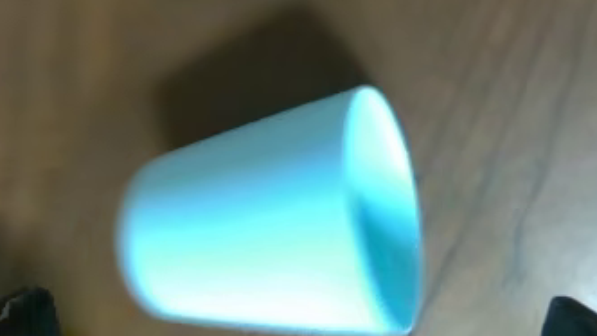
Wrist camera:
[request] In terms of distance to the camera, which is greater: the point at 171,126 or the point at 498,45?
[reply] the point at 171,126
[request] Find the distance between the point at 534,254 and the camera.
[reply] 8.5 in
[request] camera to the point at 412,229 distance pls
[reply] 8.5 in
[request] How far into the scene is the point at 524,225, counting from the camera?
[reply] 8.4 in
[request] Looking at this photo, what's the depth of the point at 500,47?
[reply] 7.8 in
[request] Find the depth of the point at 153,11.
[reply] 8.7 in
